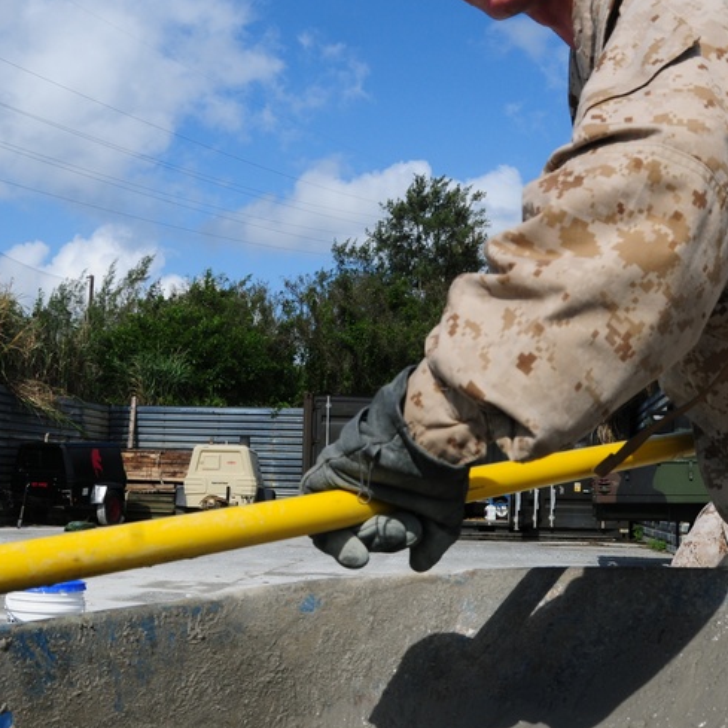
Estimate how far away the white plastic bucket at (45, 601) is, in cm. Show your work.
Edge pixels: (4, 608), (85, 595)
True size ≈ 26.1 cm
Size in pixels = √((85 − 4)² + (608 − 595)²) = 82 px
Focal length ≈ 1260 px
Distance from the camera = focal length × true size ÷ size in pixels = 1260 × 26.1 ÷ 82 = 401.0 cm
